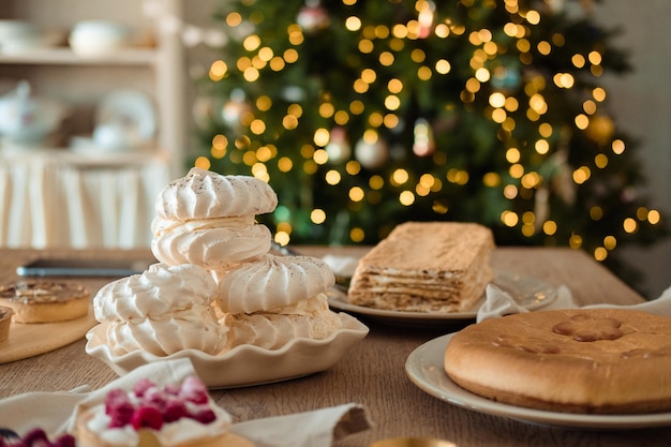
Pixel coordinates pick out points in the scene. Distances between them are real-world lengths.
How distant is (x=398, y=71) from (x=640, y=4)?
160cm

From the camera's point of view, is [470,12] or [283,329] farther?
[470,12]

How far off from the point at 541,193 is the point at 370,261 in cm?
200

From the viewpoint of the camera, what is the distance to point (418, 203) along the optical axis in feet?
10.2

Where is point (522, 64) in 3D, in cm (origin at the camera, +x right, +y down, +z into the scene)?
(63, -54, 301)

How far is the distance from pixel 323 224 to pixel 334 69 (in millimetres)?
554

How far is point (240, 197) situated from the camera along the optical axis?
0.93 meters

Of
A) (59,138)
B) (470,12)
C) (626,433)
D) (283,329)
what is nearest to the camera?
(626,433)

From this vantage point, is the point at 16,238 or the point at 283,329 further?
the point at 16,238

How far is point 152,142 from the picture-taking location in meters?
3.76

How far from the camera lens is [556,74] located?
10.5 feet

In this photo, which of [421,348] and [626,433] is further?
[421,348]

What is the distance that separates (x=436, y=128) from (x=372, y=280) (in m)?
2.04

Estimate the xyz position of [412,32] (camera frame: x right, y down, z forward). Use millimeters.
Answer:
(266, -663, 3080)

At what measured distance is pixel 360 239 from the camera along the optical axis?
3.13m

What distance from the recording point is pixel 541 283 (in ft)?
4.54

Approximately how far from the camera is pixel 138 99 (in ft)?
12.3

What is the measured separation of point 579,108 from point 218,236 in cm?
258

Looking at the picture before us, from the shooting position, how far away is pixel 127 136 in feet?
11.9

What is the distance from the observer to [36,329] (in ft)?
3.77

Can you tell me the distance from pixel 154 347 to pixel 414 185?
2282mm

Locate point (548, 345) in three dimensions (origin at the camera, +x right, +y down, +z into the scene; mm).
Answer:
(200, 115, 833)

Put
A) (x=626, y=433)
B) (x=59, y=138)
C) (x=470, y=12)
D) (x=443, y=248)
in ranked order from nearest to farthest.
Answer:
1. (x=626, y=433)
2. (x=443, y=248)
3. (x=470, y=12)
4. (x=59, y=138)
